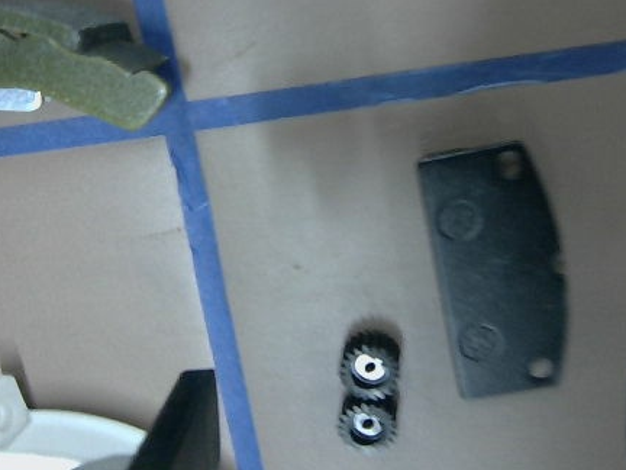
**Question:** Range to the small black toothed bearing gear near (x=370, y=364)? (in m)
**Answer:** 0.238 m.

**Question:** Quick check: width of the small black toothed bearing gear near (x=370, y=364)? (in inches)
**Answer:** 0.8 in.

